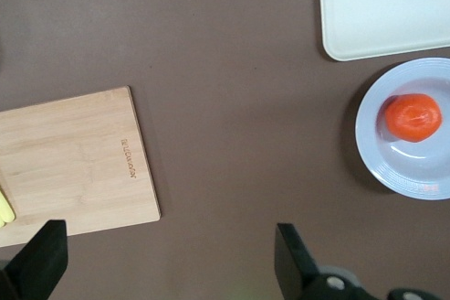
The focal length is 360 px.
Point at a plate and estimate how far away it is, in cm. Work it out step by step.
Pixel: (447, 160)
Opposite edges: (418, 59), (418, 198)
Apparent span = 198 − 59 = 139 px
Physical span ≈ 23.1 cm
Distance = focal length × physical span / apparent span = 360 × 23.1 / 139 = 59.8 cm
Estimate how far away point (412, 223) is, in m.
0.627
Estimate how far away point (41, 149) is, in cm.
58.7
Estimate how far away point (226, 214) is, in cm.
62.5
